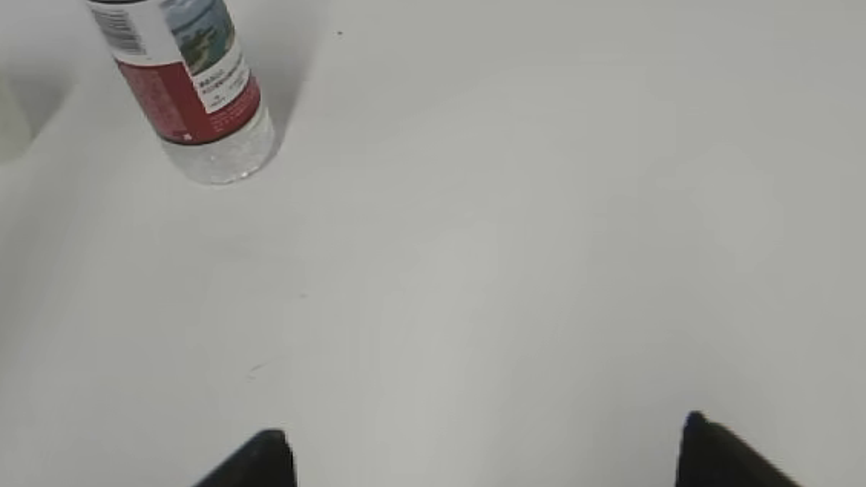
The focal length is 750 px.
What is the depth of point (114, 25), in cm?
35.6
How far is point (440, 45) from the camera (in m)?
0.53
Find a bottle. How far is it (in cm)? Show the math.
Location: (167, 28)
Edge pixels: (134, 92), (236, 36)
Apparent size = sqrt((236 - 134)^2 + (92 - 36)^2) = 116 px
Physical size: about 6.0 cm
Depth = focal length * physical size / apparent size = 750 * 6.0 / 116 = 38.8 cm
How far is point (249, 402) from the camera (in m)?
0.38
